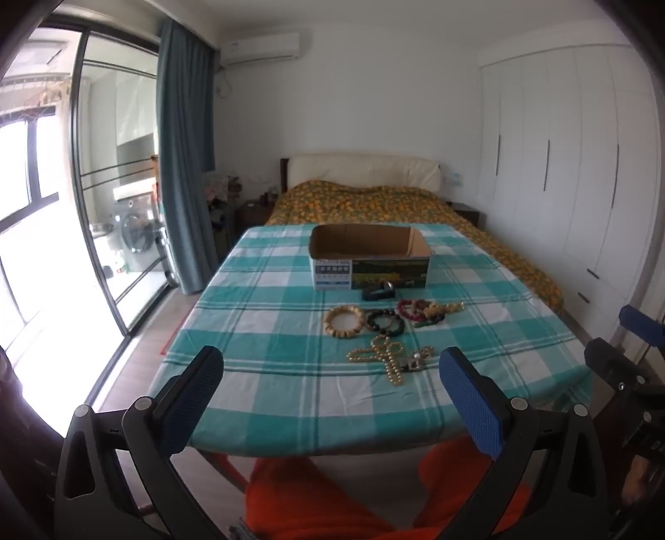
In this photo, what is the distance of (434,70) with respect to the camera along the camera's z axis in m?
2.097

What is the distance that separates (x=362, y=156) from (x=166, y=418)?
9.105ft

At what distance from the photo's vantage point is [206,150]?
2.374 metres

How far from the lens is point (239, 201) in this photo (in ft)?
8.936

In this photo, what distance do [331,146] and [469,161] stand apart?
171.6 cm

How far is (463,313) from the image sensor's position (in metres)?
0.510

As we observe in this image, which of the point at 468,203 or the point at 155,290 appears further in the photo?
the point at 468,203

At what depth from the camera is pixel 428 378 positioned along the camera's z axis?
364 millimetres

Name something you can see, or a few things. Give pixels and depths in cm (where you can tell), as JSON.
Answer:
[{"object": "black bead bracelet", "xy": [385, 322]}, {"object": "pearl necklace", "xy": [389, 361]}, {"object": "red bead bracelet", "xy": [410, 310]}, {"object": "dark watch", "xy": [378, 291], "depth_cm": 58.9}, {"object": "glass sliding door", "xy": [112, 208]}, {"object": "open cardboard box", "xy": [370, 262], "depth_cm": 56.6}]

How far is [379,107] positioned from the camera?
2.341 metres

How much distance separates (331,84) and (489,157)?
6.620 ft

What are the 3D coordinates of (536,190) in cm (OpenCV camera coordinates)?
(195.1, -80.2, 174.1)

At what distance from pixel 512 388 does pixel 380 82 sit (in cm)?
298.7

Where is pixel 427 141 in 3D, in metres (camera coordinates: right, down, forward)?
(1.117, -1.540, 2.525)

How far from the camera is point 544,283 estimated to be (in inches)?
44.02

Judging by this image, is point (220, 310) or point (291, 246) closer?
point (220, 310)

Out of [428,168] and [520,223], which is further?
[428,168]

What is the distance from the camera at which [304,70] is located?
210.4 centimetres
